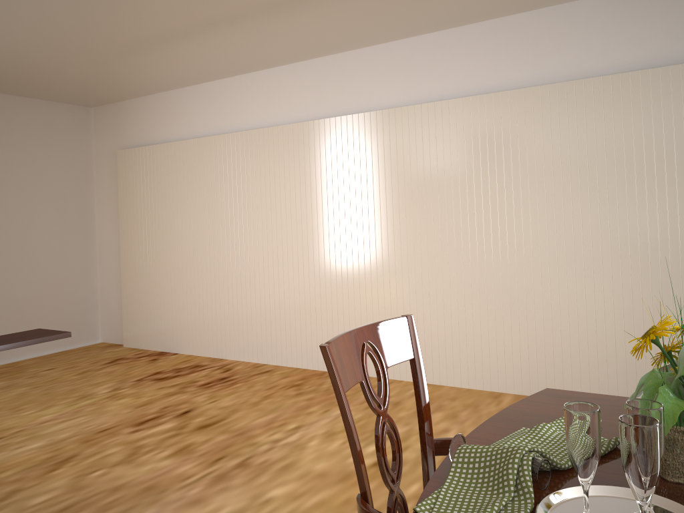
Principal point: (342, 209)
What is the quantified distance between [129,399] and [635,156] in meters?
3.58

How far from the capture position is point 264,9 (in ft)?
11.7

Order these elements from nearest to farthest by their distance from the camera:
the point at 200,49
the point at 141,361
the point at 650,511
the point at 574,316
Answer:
the point at 650,511, the point at 574,316, the point at 200,49, the point at 141,361

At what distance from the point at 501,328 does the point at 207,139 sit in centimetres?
297

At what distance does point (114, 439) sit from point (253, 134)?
2585 mm

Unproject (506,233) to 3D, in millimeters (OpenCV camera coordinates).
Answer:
(1062, 156, 3809)

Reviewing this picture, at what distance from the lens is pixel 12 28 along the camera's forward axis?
371 cm

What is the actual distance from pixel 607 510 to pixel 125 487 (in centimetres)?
245

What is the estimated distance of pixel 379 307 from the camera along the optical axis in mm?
4307

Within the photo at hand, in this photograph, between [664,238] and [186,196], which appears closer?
[664,238]

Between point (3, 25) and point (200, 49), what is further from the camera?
point (200, 49)

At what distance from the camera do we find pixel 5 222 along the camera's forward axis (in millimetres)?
5386

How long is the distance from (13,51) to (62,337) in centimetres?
298

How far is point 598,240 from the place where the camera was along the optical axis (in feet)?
11.5

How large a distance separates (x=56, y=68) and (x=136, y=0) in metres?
1.71

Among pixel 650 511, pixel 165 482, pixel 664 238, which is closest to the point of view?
pixel 650 511

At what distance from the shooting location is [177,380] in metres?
4.47

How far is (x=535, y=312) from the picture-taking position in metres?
3.71

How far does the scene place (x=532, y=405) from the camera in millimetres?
1203

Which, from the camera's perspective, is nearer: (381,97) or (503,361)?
(503,361)

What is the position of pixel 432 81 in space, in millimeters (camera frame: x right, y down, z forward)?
(637, -901, 4153)

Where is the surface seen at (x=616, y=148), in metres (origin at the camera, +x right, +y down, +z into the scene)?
(1.61, -0.36, 3.46)

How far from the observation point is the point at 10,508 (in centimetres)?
249
